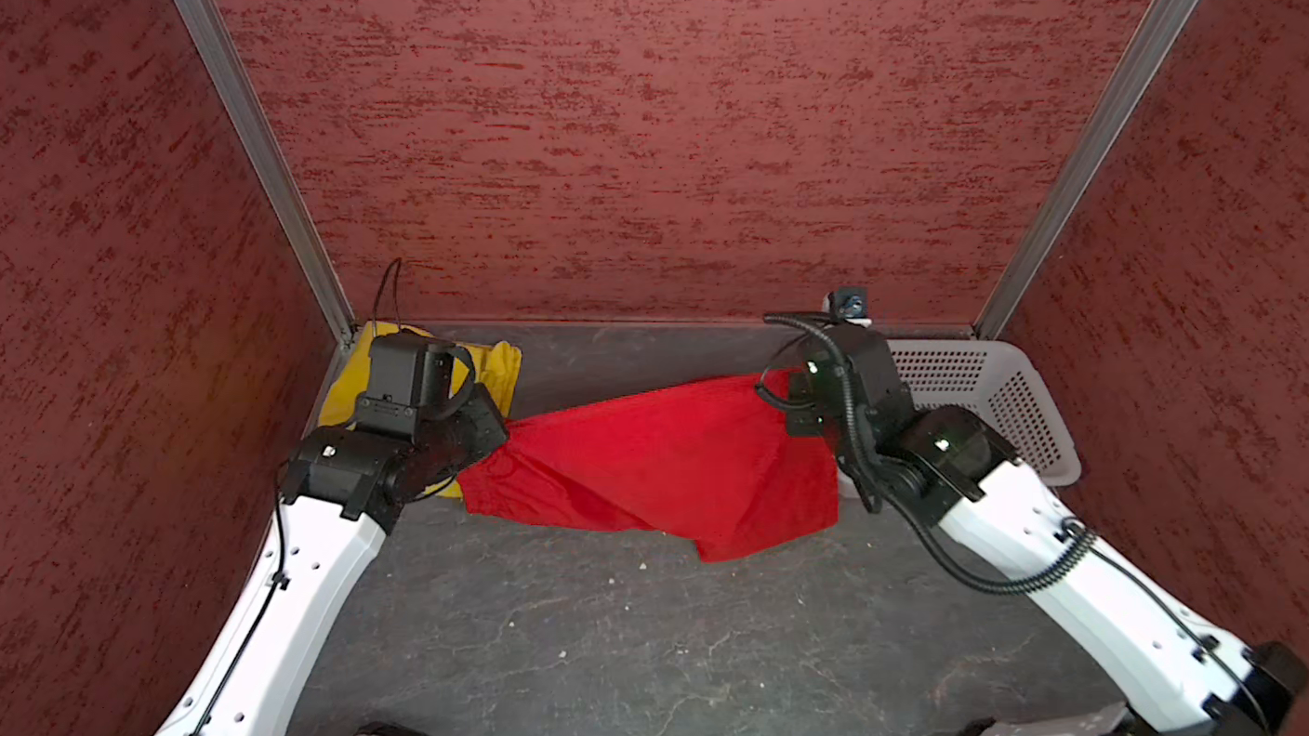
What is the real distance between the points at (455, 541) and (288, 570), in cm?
53.3
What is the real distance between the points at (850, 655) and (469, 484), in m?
0.535
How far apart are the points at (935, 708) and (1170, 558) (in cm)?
35.7
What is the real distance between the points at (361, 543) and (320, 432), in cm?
9.1
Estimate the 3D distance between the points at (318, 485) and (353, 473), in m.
0.026
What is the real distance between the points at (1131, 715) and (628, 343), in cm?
88.6
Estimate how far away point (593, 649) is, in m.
0.870
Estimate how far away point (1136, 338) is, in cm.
92.2
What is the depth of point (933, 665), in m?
0.878
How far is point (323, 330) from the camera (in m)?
1.225
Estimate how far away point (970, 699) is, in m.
0.835
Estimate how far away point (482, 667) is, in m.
0.857
